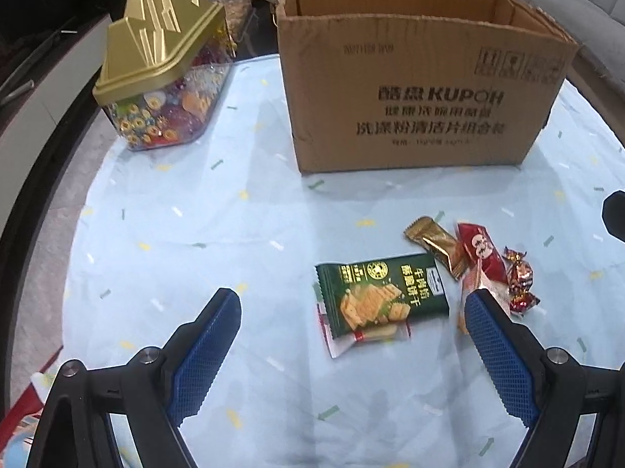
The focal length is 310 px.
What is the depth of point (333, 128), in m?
0.243
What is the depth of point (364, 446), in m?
0.159
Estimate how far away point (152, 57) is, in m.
0.238
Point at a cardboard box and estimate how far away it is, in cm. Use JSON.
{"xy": [402, 70], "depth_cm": 20.0}
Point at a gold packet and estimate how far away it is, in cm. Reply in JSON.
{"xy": [425, 232], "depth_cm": 24.6}
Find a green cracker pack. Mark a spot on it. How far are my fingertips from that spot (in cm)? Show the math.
Where the fingertips would meet: pixel (352, 288), depth ≈ 13.1 cm
Green cracker pack: pixel (366, 294), depth ≈ 20.4 cm
Ahead = object depth - fingertip depth = 20.4 - 13.1 = 7.3 cm
Right of the fingertips ≈ 0.9 cm
Down from the fingertips ≈ 2.3 cm
Distance = √(ahead² + right² + down²) = √(7.3² + 0.9² + 2.3²) = 7.7 cm
